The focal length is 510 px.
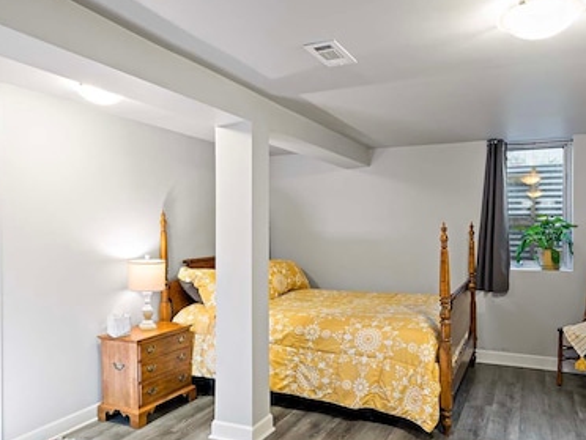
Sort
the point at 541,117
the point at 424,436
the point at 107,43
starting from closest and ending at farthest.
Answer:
the point at 107,43 < the point at 424,436 < the point at 541,117

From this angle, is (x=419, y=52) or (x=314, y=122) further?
(x=314, y=122)

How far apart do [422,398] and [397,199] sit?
2.57 m

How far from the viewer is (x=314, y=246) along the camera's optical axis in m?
5.83

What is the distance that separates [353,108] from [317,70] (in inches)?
37.0

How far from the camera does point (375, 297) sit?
4911mm

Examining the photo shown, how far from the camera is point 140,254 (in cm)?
414

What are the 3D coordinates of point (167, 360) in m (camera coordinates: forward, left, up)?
(3.78, 0.94, -1.06)

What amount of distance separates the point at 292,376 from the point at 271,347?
265 mm

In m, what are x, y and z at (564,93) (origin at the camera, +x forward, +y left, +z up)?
(3.31, -1.76, 0.81)

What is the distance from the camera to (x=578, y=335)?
4143 mm

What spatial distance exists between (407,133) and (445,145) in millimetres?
796

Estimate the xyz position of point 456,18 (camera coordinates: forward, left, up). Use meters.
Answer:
(2.11, -0.67, 0.83)

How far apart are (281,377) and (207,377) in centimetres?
68

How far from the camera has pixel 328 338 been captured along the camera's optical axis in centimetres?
367

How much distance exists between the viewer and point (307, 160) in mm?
5861

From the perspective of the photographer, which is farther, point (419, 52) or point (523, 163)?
point (523, 163)

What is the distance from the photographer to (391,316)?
3.79 meters

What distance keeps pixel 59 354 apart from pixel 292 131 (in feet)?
7.34

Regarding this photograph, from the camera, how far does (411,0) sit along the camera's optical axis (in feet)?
6.42

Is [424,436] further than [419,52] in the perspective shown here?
Yes

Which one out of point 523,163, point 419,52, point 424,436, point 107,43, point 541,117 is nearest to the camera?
point 107,43

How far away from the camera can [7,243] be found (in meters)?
3.08
